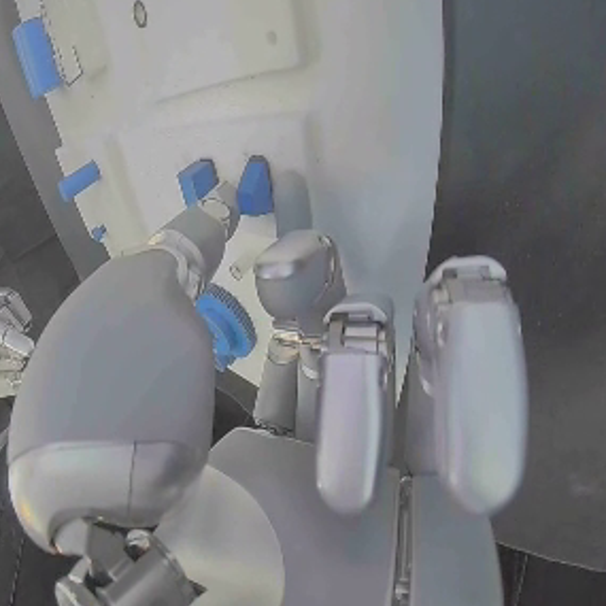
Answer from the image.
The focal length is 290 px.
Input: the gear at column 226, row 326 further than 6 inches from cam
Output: Yes
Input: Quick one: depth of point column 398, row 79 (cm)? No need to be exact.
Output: 9 centimetres
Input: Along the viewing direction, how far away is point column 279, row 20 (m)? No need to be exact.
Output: 0.09 metres
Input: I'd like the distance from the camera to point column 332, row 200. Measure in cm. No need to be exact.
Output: 12 centimetres
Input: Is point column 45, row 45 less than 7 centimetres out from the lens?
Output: No
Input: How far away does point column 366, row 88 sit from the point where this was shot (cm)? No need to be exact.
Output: 9 centimetres
